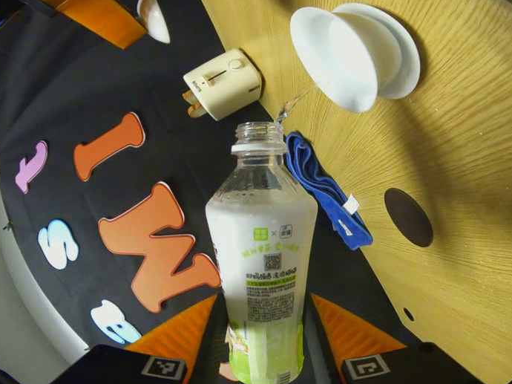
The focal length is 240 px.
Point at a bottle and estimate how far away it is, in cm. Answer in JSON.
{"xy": [260, 208], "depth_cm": 9.7}
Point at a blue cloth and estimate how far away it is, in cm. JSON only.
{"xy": [312, 171], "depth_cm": 50.3}
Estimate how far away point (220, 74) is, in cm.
44.7
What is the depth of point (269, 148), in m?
0.106
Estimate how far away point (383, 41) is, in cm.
9.2
